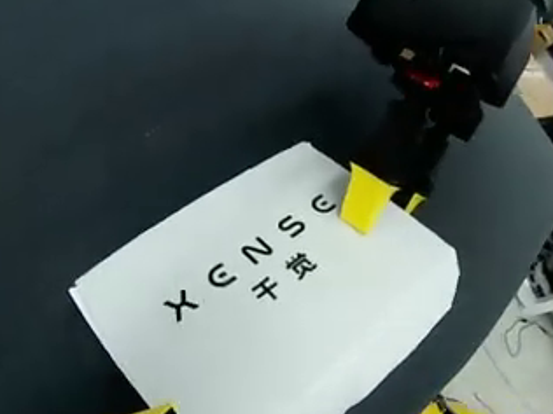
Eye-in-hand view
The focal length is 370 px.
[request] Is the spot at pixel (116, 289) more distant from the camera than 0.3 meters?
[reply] No.
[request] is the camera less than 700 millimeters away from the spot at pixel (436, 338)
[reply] Yes.
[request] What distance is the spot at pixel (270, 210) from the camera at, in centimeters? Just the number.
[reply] 22.9
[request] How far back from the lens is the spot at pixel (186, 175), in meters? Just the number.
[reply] 0.288
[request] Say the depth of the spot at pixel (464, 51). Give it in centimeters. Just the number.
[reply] 16.5
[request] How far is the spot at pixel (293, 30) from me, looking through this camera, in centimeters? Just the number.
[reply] 39.9
